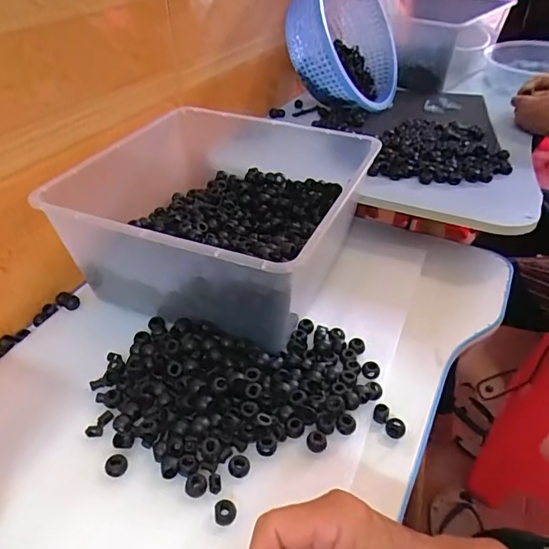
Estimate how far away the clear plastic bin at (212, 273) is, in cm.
57.9
